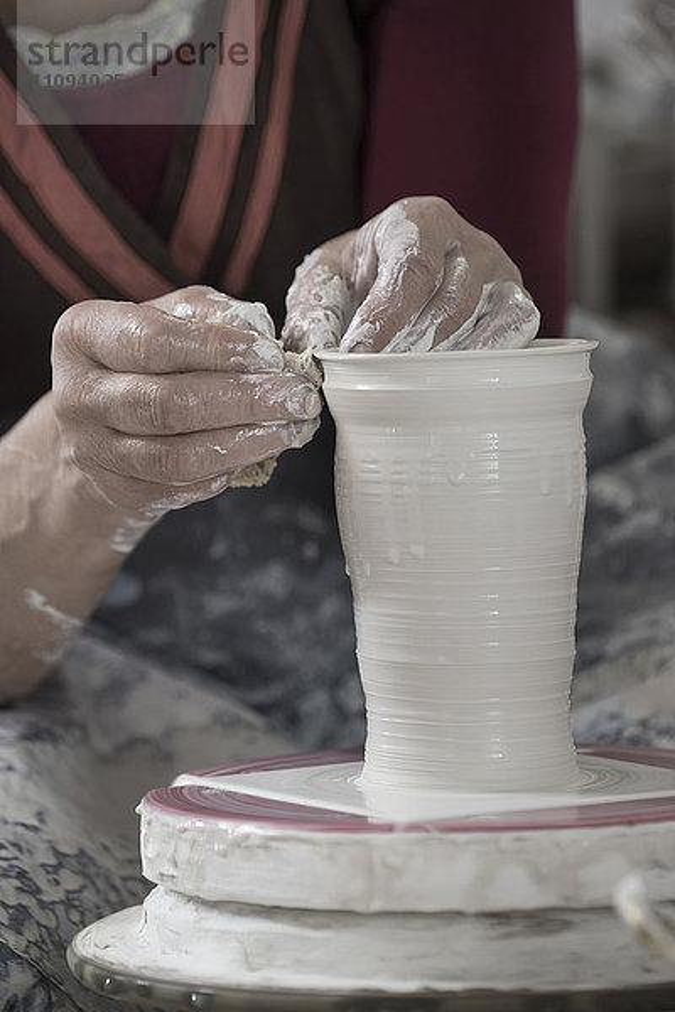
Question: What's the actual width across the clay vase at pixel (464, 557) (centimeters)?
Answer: 9.0 centimeters

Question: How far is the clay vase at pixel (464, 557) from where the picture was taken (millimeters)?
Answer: 916 millimeters

